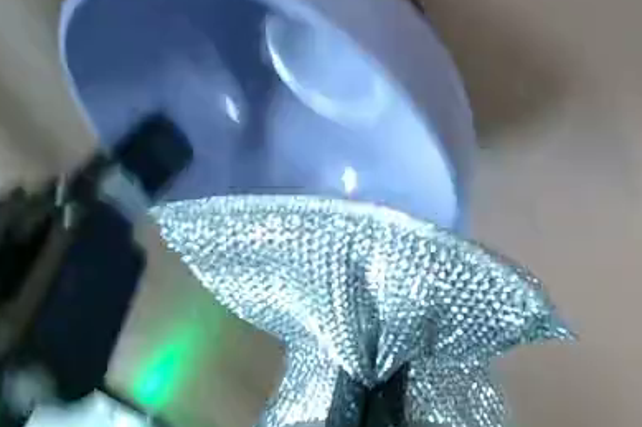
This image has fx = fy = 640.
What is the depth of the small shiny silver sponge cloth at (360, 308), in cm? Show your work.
Real size: about 4.1 cm
Endpoints: (357, 419), (364, 203)
Apparent size = sqrt((364 - 357)^2 + (419 - 203)^2) = 216 px
Depth = focal length * real size / apparent size = 640 * 4.1 / 216 = 12.1 cm
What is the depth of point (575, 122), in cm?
21.7
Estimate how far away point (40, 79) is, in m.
0.332
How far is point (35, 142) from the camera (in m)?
0.386
